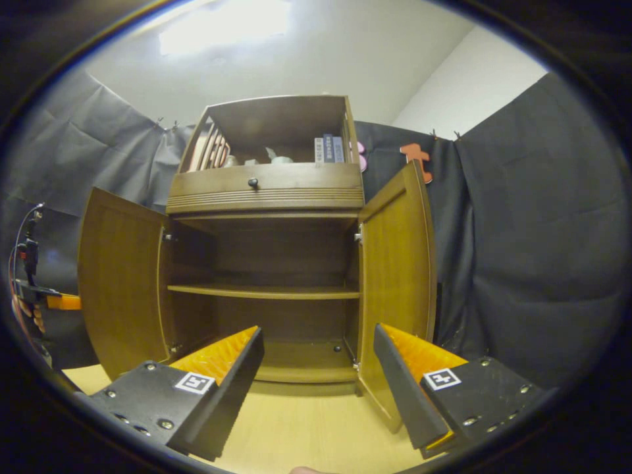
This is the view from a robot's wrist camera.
Find the depth of the wooden shoe cabinet at [266, 191].
A: 51.1 cm
B: 182.4 cm
C: 27.1 cm
D: 96.6 cm
A
Looking at this photo, what's the depth of point [365, 168]?
A: 22.6 cm
B: 103.9 cm
C: 48.4 cm
D: 10.5 cm
B
If I'm looking through this camera, how far away is point [382, 134]?
A: 111.4 cm
B: 210.8 cm
C: 58.9 cm
D: 398.8 cm
A
distance camera point [212, 251]
A: 74.8 cm
B: 152.5 cm
A
please estimate depth for point [390, 296]
A: 16.6 cm
B: 60.8 cm
C: 31.8 cm
C
Between the wooden shoe cabinet at [266, 191] and point [365, 168], how far is it?
A: 101.2 cm
B: 71.0 cm
B
